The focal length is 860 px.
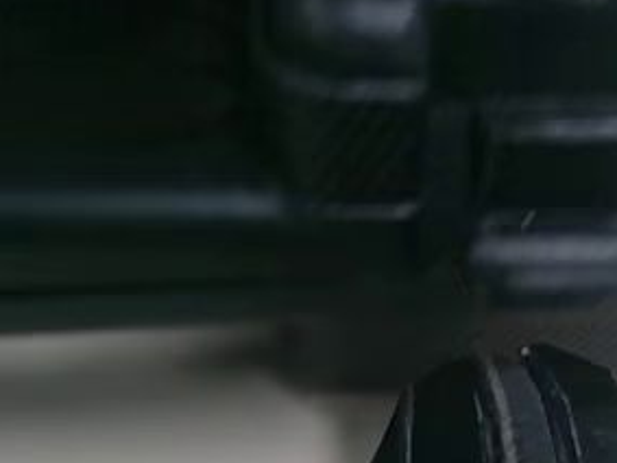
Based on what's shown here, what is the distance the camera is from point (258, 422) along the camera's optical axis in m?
0.102

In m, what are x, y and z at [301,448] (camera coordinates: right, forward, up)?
(-0.001, 0.100, -0.025)

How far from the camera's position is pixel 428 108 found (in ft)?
0.261

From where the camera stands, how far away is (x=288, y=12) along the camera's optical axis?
7.8cm

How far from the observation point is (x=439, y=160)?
0.082m

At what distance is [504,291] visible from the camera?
90 millimetres

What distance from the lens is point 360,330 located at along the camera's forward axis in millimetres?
98

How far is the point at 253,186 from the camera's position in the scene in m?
0.087

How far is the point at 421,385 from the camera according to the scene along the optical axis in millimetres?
76

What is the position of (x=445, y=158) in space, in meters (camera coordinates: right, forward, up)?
(0.013, 0.082, 0.007)

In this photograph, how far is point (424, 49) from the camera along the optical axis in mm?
77
